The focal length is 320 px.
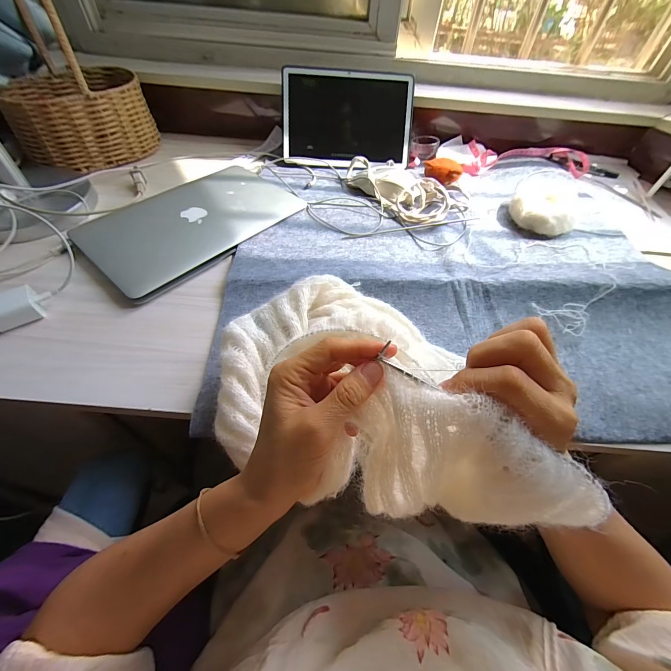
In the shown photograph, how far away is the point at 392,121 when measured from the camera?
1.994 ft

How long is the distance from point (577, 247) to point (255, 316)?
503 millimetres

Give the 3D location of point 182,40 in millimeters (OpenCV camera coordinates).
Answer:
(-301, -582, 635)

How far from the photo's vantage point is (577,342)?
0.39 meters

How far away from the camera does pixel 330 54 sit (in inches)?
25.06

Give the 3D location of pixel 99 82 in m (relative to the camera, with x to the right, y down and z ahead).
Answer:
(-0.443, -0.474, 0.605)

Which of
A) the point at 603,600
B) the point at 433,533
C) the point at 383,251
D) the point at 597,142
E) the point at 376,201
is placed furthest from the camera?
the point at 597,142

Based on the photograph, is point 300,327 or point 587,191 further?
point 587,191

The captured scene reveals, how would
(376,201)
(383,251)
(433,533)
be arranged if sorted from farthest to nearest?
(376,201) → (383,251) → (433,533)

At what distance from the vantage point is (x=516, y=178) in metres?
0.62

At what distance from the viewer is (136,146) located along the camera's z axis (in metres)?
0.61

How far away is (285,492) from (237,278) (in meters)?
0.29

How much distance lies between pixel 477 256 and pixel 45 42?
805 millimetres

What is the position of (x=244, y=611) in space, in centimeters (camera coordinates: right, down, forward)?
(-9.3, 28.3, 33.0)

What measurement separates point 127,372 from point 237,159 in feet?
1.57

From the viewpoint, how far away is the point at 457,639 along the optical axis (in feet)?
0.77

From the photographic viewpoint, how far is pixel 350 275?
0.42 metres

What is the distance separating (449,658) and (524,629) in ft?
0.27

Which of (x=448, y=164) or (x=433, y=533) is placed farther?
(x=448, y=164)

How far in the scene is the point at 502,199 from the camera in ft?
1.86

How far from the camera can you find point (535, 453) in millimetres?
169

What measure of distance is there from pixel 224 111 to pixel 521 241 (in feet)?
2.38

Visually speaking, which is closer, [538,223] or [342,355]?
[342,355]
